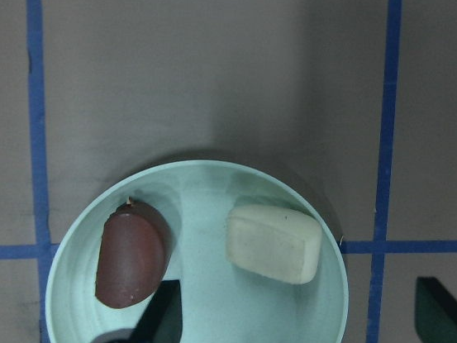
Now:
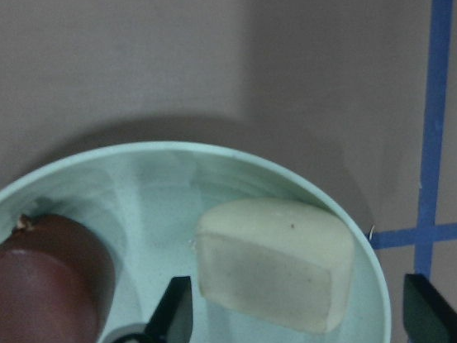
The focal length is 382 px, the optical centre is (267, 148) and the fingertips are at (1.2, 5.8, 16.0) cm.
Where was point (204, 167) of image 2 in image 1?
[235, 181]
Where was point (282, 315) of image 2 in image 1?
[275, 271]
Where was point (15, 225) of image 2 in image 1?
[123, 203]
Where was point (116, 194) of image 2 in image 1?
[180, 194]
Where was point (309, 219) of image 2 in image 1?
[296, 215]
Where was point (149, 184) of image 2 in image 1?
[201, 190]
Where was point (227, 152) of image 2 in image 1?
[251, 171]
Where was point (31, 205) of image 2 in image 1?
[131, 194]
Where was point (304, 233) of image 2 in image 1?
[292, 221]
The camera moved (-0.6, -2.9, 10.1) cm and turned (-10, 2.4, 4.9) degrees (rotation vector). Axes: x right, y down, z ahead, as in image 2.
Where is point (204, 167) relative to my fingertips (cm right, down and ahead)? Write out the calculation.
In image 1: (235, 181)
Lens distortion: small
Corrected for the turn = (235, 181) rotated by (10, -2.4, -4.9) degrees = (219, 118)
Disparity in y = 118 - 167 = -49 px
Pixels from centre = 118 - 148 = -30 px
Depth = (focal length * move down - pixels from centre * move ahead) / disparity = (382 * (-2.9) - (-30) * 10.1) / (-49) = (-1107.8 - (-303)) / (-49) = -804.8 / (-49) = 16.4 cm
Right of the camera = (x - centre x) * depth / focal length = (204 - 267) * 16.4 / 382 = -2.7 cm
Down from the camera = (y - centre y) * depth / focal length = (167 - 148) * 16.4 / 382 = 0.8 cm
Offset = (right, down, depth) - fingertips = (-2.7, 0.8, 16.4) - (1.2, 5.8, 16.0) = (-3.9, -5.0, 0.4) cm
Between the fingers? no
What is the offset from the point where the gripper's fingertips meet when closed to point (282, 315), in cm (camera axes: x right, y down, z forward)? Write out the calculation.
In image 1: (275, 271)
Lens distortion: small
Corrected for the turn = (275, 271) rotated by (10, -2.4, -4.9) degrees = (266, 200)
Disparity in y = 200 - 315 = -115 px
Pixels from centre = 200 - 148 = 52 px
Depth = (focal length * move down - pixels from centre * move ahead) / disparity = (382 * (-2.9) - 52 * 10.1) / (-115) = (-1107.8 - 525.2) / (-115) = -1633 / (-115) = 14.2 cm
Right of the camera = (x - centre x) * depth / focal length = (282 - 267) * 14.2 / 382 = 0.6 cm
Down from the camera = (y - centre y) * depth / focal length = (315 - 148) * 14.2 / 382 = 6.2 cm
Offset = (right, down, depth) - fingertips = (0.6, 6.2, 14.2) - (1.2, 5.8, 16.0) = (-0.6, 0.4, -1.8) cm
Between the fingers? yes
